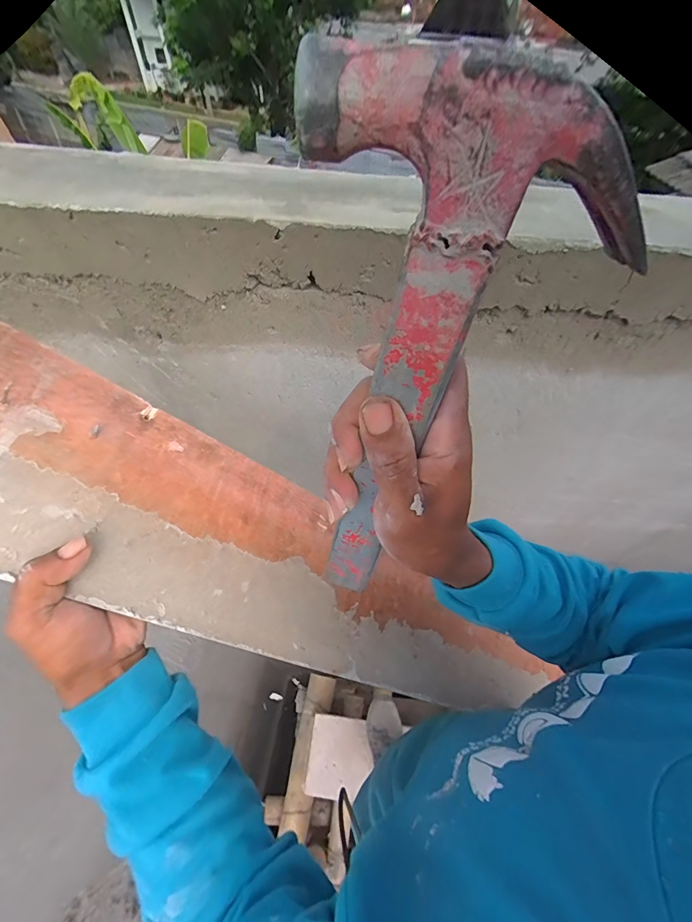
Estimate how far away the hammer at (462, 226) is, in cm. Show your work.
Edges: (314, 31), (357, 590)
Physical span across the line of sight ≈ 29.4 cm
Apparent span = √((357 − 314)² + (590 − 31)²) = 561 px
Focal length ≈ 380 px
Depth = focal length × physical span ÷ apparent span = 380 × 29.4 ÷ 561 = 19.9 cm
